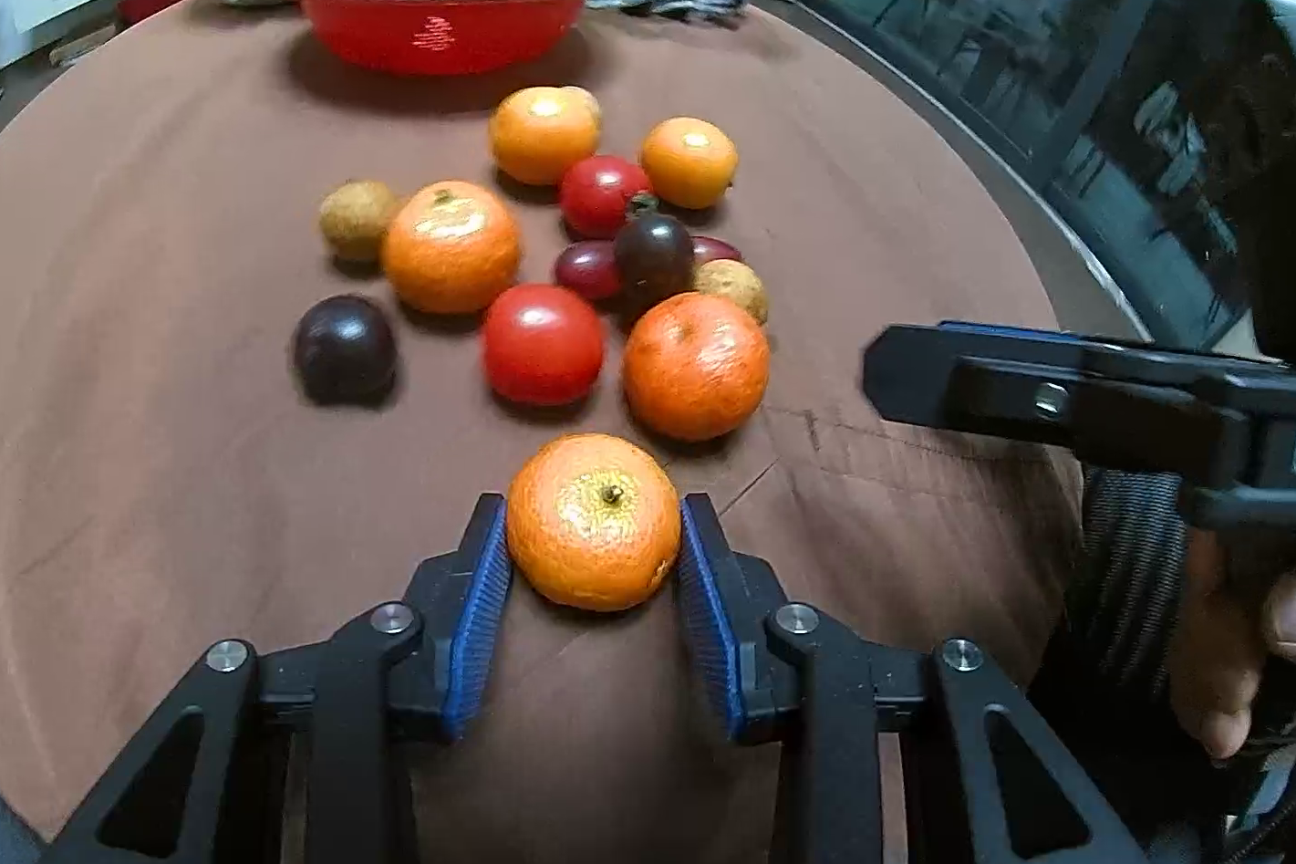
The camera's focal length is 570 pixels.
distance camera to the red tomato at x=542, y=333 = 134 millimetres
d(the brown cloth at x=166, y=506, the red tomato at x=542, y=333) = 110 millimetres
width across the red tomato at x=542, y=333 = 30 millimetres
